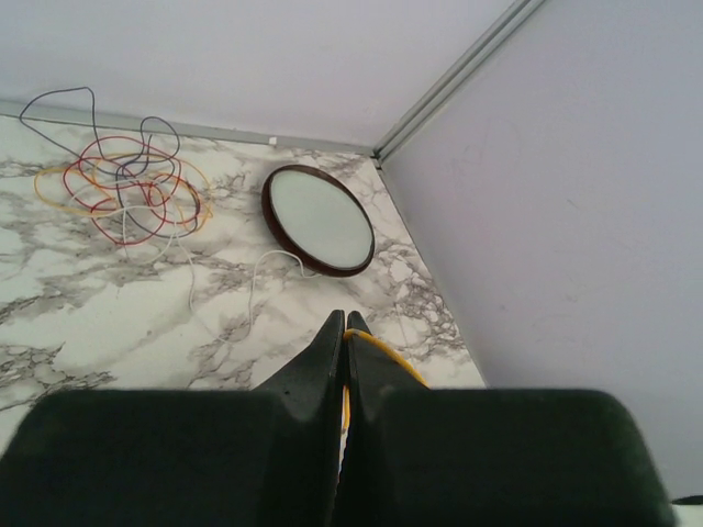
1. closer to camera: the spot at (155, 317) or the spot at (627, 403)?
The spot at (155, 317)
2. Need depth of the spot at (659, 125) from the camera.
23.8 in
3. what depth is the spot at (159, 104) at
23.5 in
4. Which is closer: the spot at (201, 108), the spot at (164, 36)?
The spot at (164, 36)
